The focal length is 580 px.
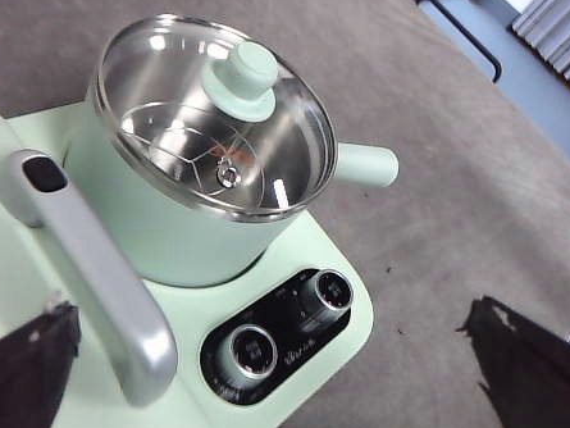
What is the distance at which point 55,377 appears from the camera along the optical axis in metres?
0.11

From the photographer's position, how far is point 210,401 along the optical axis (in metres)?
0.34

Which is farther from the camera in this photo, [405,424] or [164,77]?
[405,424]

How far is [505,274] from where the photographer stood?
0.65 metres

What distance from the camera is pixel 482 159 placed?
765 millimetres

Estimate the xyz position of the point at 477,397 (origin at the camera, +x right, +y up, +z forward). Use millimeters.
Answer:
(168, -161, 526)

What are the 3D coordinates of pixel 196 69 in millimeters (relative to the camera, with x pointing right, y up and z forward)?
(-60, 97, 386)

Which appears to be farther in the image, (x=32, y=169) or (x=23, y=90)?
(x=23, y=90)

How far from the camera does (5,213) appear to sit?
0.30 metres

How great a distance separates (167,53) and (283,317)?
19.2 centimetres

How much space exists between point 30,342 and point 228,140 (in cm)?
25.1

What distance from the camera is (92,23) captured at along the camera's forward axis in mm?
552

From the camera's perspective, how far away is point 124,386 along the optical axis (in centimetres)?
28.1

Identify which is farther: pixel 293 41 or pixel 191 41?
pixel 293 41

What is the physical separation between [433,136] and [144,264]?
49.1cm

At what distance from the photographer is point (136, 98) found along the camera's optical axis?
354 mm

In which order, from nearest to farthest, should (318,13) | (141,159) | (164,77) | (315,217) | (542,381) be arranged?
1. (542,381)
2. (141,159)
3. (164,77)
4. (315,217)
5. (318,13)

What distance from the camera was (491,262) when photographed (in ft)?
2.13

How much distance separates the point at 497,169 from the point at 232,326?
1.712ft

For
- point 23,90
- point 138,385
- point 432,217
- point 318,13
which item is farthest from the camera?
point 318,13

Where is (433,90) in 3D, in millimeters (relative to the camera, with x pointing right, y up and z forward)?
(209, 174, 812)

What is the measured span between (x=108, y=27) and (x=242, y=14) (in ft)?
0.61

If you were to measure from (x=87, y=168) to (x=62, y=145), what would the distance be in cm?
6.1
